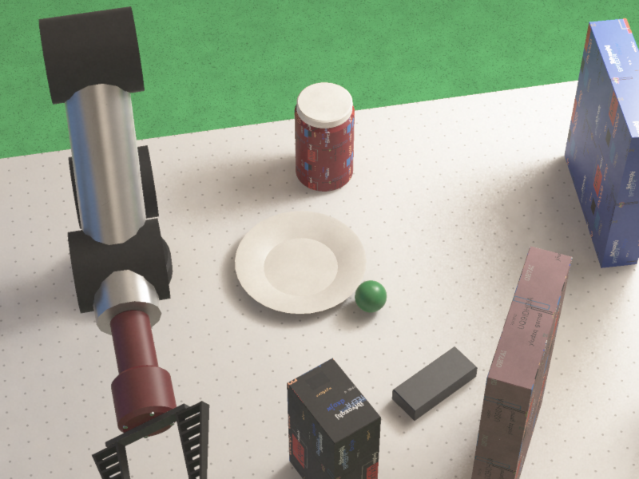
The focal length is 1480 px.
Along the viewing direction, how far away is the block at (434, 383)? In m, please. 1.87 m
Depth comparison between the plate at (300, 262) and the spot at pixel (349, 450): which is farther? The plate at (300, 262)
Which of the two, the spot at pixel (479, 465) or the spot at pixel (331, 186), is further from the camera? The spot at pixel (331, 186)
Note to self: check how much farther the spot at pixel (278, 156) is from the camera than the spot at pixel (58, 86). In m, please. 0.58 m
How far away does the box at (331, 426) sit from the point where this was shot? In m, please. 1.66 m
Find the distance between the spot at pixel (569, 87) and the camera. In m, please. 2.24 m
